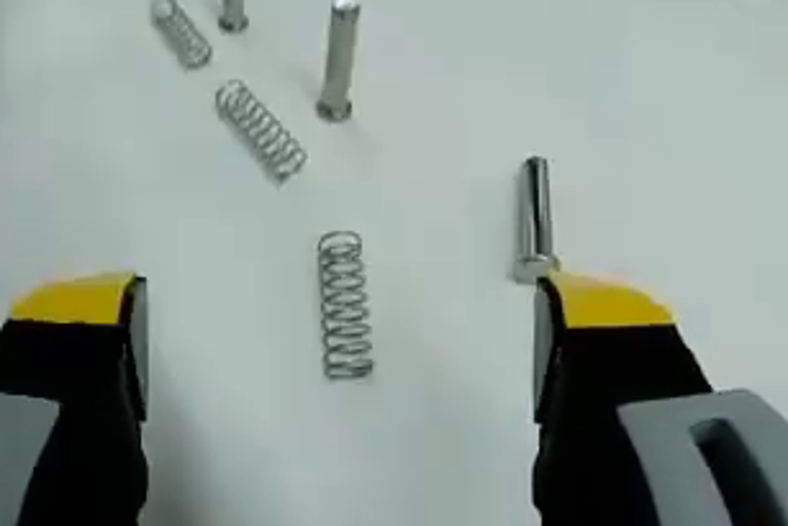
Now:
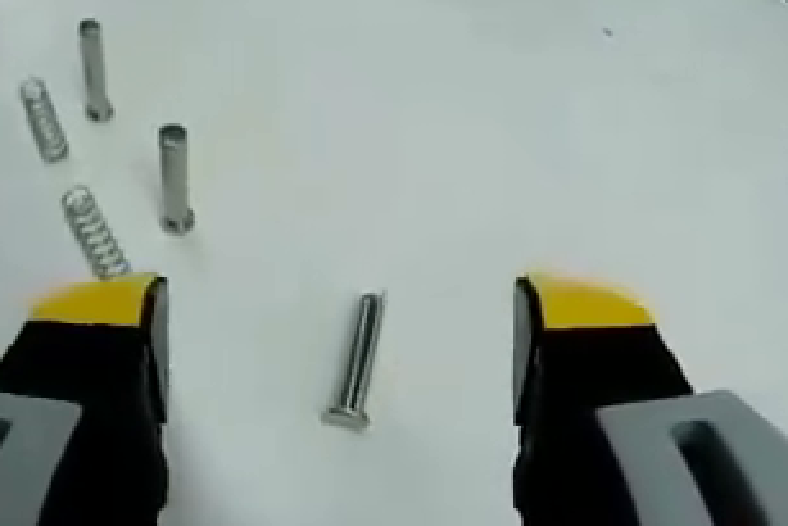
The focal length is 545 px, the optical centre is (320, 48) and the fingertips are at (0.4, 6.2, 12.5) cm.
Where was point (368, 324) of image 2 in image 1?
[536, 184]
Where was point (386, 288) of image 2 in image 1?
[542, 156]
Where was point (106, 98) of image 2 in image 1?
[241, 9]
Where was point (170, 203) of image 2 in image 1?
[330, 91]
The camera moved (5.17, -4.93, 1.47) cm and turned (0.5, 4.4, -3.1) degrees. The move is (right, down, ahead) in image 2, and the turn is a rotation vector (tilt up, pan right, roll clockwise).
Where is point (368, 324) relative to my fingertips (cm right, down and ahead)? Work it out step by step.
Match in image 1: (536, 184)
Lens distortion: too large to triangulate
Estimated depth ≈ 20.5 cm
Right of the camera ≈ 2.0 cm
Down from the camera ≈ 11.5 cm
From the fingertips = (right, down, depth) − fingertips = (2.0, 11.5, 20.5) − (0.4, 6.2, 12.5) = (1.6, 5.3, 8.0) cm
Would the fingertips close on that exact spot? no
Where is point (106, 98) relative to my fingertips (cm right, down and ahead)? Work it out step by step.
Match in image 1: (241, 9)
Lens distortion: too large to triangulate
Estimated depth ≈ 28.0 cm
Right of the camera ≈ -11.7 cm
Down from the camera ≈ 2.8 cm
From the fingertips = (right, down, depth) − fingertips = (-11.7, 2.8, 28.0) − (0.4, 6.2, 12.5) = (-12.1, -3.4, 15.5) cm
Would the fingertips close on that exact spot? no
